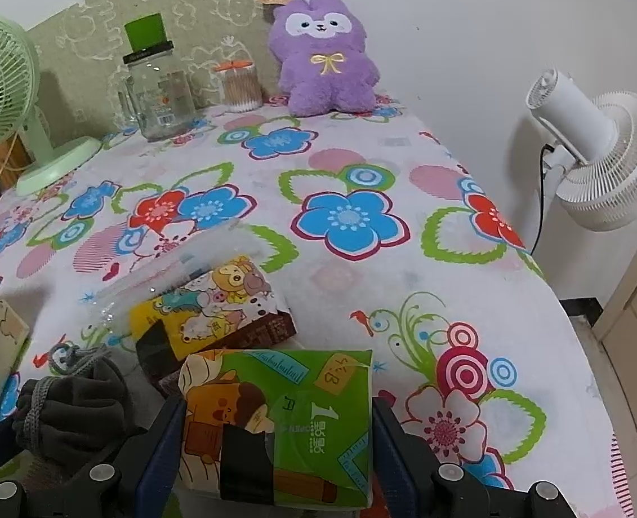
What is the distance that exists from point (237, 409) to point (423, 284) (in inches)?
5.14

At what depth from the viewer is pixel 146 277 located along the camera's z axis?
0.183m

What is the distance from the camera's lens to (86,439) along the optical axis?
4.02 inches

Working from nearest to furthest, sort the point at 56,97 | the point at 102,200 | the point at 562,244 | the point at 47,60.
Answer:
the point at 102,200, the point at 47,60, the point at 56,97, the point at 562,244

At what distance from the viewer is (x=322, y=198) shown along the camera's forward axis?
0.270 m

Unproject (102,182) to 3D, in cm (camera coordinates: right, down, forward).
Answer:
(-25.7, -10.5, 36.0)

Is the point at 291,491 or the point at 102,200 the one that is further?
the point at 102,200

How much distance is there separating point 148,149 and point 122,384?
38.3 centimetres

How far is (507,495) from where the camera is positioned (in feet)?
0.207

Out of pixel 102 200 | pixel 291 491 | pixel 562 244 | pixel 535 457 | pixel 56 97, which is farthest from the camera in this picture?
pixel 562 244

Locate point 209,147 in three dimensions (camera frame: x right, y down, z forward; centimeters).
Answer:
(-12.4, -13.6, 38.3)

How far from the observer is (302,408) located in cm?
10.0

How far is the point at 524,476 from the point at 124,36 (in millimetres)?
714

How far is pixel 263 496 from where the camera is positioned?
0.085 m

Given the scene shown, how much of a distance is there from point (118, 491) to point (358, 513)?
0.296 ft

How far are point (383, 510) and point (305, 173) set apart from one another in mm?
264

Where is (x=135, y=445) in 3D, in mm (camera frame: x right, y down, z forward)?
(-49, 49, 74)

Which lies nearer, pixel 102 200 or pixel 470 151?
pixel 102 200

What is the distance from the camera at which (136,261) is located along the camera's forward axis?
0.754ft

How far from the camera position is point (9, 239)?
0.301 metres

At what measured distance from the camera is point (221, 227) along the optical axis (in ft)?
0.760

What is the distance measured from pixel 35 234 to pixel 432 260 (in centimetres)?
39.3

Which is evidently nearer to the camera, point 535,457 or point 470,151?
point 535,457
